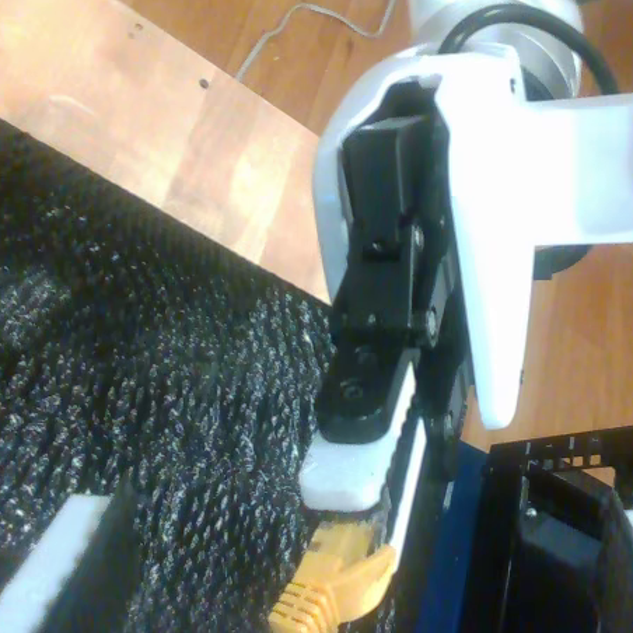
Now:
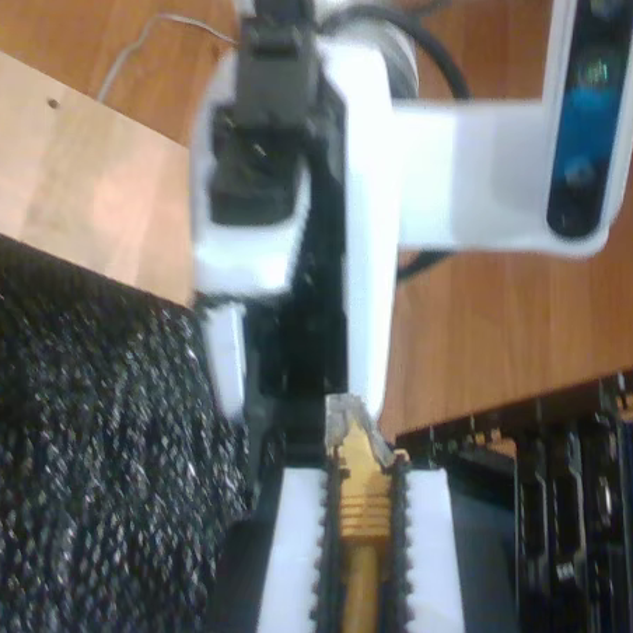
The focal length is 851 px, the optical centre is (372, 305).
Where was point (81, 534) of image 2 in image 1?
[189, 498]
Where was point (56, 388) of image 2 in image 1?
[183, 355]
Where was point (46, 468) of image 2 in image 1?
[166, 429]
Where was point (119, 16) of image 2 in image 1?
[264, 1]
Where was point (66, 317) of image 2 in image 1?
[199, 289]
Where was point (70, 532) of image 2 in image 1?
[180, 495]
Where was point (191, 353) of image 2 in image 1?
[307, 338]
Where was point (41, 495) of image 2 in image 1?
[158, 454]
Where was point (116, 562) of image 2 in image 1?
[217, 529]
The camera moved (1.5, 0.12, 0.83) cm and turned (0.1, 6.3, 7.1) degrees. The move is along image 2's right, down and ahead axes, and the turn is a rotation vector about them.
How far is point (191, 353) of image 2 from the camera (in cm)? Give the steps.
Same point in image 1: (307, 338)
Lens distortion: small
Corrected for the turn = (307, 338) rotated by (-0.1, -6.3, -7.1) degrees = (217, 354)
Shift in x = 217 - 191 = 26 px
Pixels from centre = 217 - 372 = -155 px
Depth = (focal length · move right - pixels from centre · move ahead) / shift = (851 · 1.5 - (-155) · 0.83) / 26 = (1276.5 - (-128.65)) / 26 = 1405.15 / 26 = 54.0 cm
